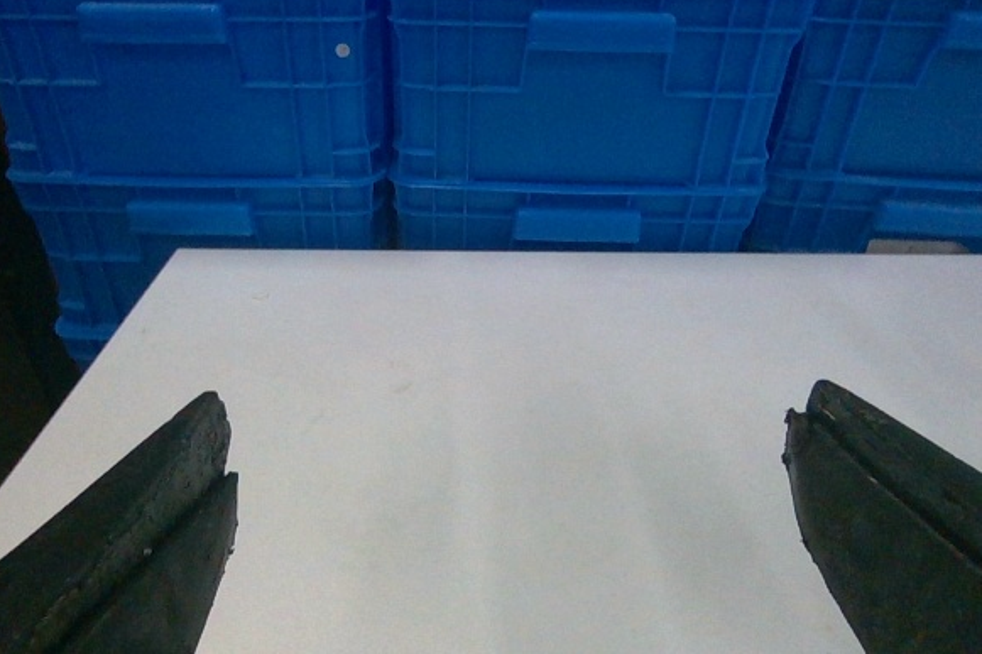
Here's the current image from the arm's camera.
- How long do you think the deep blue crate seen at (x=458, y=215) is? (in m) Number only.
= 0.299
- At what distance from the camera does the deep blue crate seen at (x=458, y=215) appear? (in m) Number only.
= 0.578
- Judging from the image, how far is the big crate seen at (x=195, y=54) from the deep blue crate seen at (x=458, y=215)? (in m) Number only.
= 0.237
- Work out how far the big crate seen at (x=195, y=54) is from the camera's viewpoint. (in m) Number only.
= 0.500
